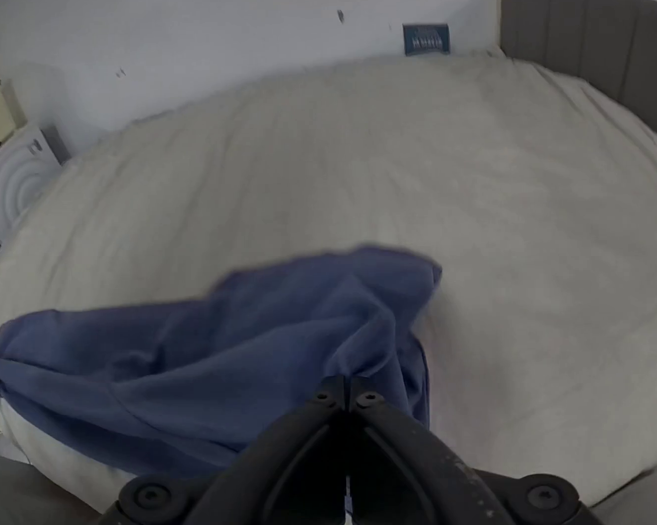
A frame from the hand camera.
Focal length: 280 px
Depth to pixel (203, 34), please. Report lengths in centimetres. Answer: About 78.6 cm.
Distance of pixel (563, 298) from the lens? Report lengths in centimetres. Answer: About 16.5 cm.
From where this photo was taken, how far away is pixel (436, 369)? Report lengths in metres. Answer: About 0.166 m.
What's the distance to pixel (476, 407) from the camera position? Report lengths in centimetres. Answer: About 14.5 cm.
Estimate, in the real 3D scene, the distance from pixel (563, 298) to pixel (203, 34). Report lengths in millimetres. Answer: About 1283 mm.
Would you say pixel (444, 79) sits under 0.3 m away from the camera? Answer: No.
